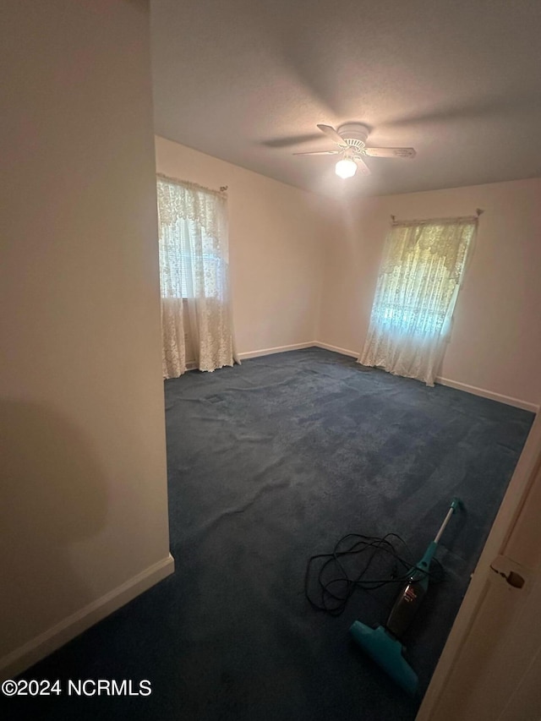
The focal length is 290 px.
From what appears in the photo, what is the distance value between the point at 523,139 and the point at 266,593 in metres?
3.28

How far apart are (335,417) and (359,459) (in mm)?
588

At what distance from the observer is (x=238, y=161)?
3.09 m

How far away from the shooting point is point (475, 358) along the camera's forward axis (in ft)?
11.3

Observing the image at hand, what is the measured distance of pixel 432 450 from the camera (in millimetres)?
2324

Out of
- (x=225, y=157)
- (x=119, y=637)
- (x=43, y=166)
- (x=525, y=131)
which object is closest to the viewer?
(x=43, y=166)

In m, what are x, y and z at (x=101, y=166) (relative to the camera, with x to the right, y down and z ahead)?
(-0.43, -0.49, 0.74)

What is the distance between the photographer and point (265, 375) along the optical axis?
140 inches

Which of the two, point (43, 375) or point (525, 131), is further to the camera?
point (525, 131)

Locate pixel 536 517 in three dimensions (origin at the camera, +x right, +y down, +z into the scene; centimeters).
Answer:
(38, 22, 41)

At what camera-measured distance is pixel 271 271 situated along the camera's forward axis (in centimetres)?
405

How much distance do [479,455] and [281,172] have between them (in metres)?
3.46

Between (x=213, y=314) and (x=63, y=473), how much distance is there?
2.73 m

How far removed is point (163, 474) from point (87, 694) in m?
0.66

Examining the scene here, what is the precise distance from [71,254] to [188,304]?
8.46 ft

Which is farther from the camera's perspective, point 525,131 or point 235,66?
point 525,131

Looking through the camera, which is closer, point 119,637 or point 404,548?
point 119,637

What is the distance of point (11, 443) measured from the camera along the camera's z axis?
29.9 inches

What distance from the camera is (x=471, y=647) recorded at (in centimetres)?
48

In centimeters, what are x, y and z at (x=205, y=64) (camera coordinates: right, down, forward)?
(-35, -161, 158)

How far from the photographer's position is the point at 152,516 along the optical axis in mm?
1143

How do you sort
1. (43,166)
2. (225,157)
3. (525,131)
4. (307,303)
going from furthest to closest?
1. (307,303)
2. (225,157)
3. (525,131)
4. (43,166)

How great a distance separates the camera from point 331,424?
257 centimetres
